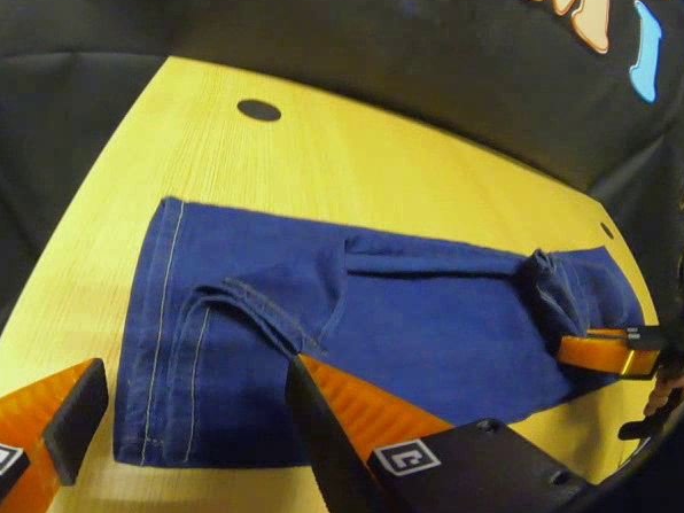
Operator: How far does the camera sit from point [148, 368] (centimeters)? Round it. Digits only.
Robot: 15
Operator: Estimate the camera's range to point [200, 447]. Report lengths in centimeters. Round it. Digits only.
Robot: 14
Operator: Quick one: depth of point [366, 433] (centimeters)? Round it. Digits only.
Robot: 10
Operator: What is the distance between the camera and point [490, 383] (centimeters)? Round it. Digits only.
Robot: 24
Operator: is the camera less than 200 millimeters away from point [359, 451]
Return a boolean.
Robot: True
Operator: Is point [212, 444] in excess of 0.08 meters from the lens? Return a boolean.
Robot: True
